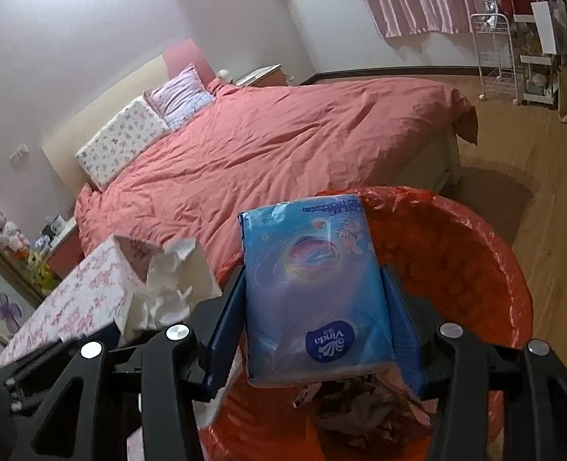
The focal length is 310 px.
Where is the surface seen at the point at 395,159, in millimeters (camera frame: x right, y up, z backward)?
(303, 188, -777)

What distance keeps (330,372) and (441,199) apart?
193mm

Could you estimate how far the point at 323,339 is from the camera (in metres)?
0.097

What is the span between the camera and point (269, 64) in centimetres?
259.7

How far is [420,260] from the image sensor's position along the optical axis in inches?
11.16

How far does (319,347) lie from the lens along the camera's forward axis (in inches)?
3.81

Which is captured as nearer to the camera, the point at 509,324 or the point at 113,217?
the point at 509,324

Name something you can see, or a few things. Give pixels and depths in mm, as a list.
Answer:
- blue tissue pack (317, 291): 104 mm

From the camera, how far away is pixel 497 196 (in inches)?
39.96

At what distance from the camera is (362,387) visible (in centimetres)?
34.2

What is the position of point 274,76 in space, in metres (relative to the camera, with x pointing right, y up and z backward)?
(-0.099, 1.233, -2.263)

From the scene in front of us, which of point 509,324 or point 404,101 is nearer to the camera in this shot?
point 509,324

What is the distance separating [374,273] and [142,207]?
1299 millimetres

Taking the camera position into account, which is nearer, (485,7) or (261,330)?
(261,330)

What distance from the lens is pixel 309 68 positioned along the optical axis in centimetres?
287.4

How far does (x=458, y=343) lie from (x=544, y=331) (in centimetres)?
92.6

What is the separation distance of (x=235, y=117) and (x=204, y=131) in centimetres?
21.4

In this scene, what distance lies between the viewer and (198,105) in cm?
203.6
